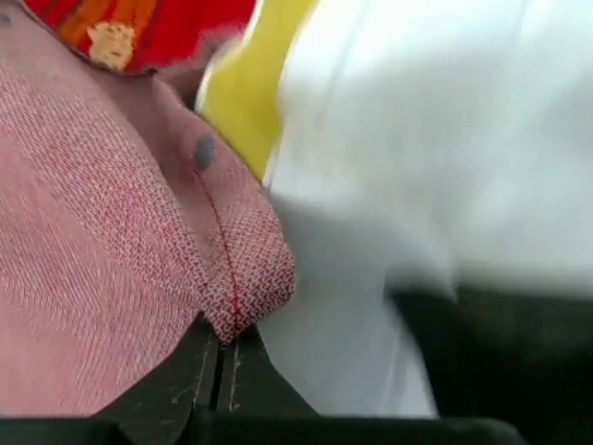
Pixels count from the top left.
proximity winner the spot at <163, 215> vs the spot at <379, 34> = the spot at <163, 215>
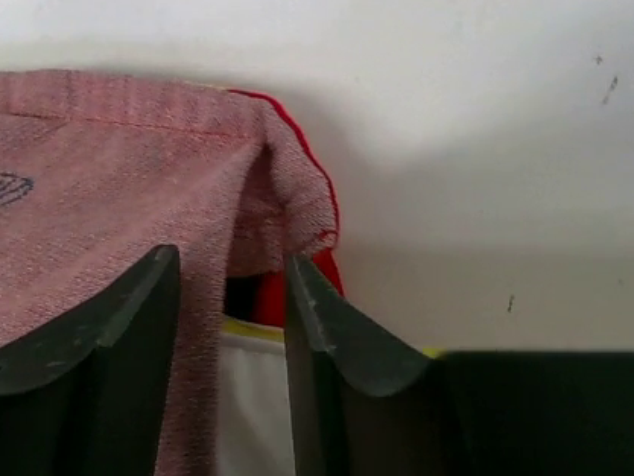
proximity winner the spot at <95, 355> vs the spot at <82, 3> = the spot at <95, 355>
